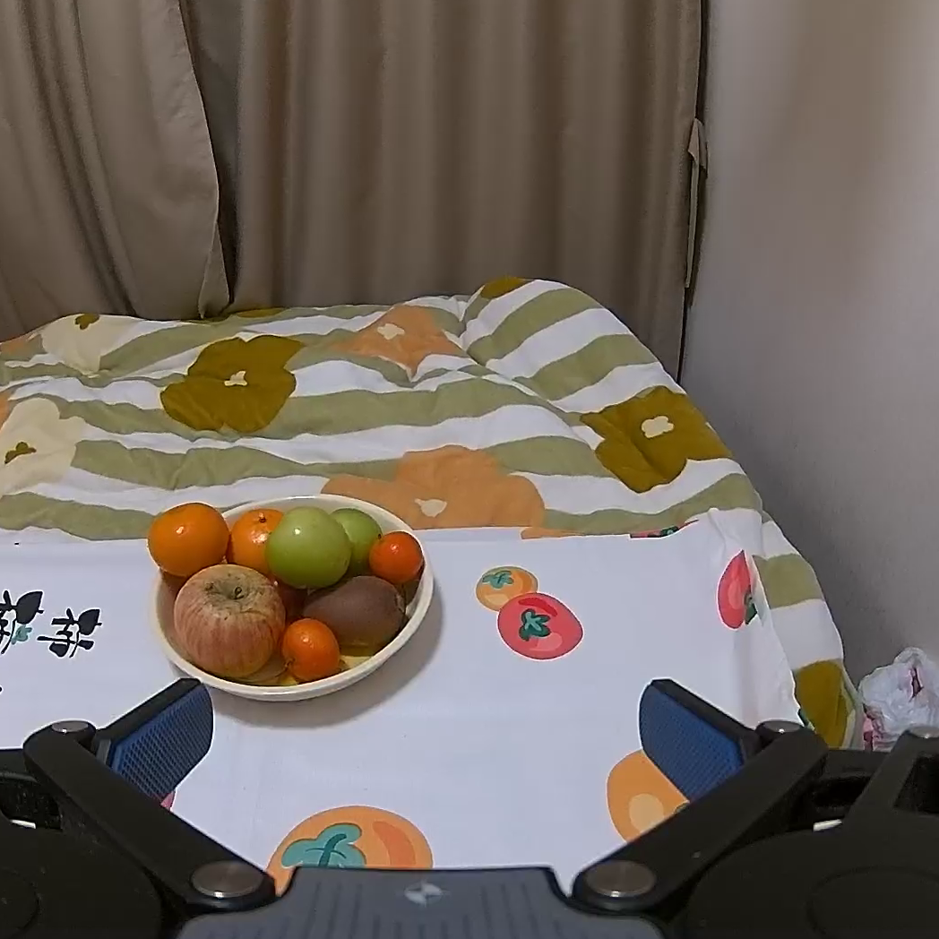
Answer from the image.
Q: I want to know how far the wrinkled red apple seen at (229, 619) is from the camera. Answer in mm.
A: approximately 386 millimeters
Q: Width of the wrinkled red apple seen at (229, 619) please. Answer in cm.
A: approximately 7.1 centimeters
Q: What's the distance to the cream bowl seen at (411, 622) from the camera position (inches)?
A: approximately 16.7 inches
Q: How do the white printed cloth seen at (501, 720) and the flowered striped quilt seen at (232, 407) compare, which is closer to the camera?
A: the white printed cloth
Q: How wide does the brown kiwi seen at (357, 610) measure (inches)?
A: approximately 2.0 inches
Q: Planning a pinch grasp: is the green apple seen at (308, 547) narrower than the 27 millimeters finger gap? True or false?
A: false
